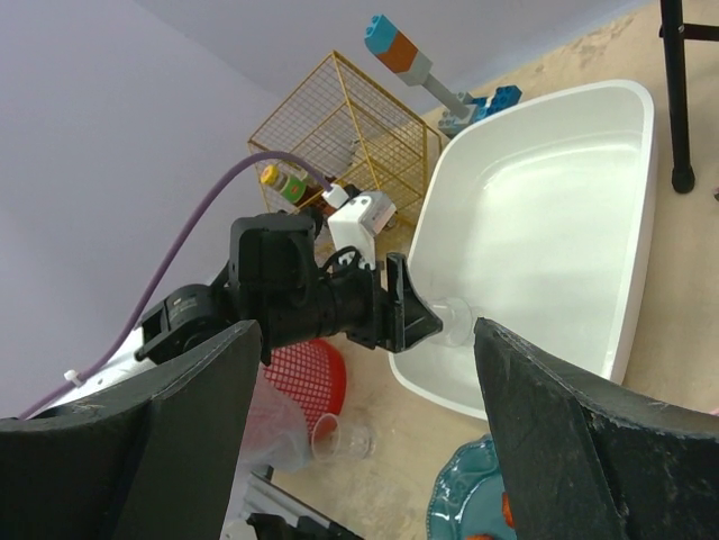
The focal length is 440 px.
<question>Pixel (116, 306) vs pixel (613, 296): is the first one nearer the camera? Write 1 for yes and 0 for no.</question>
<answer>0</answer>
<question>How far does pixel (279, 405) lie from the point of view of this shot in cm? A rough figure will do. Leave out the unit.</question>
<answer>60</answer>
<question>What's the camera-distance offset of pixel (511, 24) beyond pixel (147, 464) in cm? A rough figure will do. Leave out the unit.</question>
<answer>57</answer>
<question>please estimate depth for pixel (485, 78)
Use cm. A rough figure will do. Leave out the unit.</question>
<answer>73</answer>
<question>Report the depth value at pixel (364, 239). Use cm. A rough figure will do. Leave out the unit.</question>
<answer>43</answer>
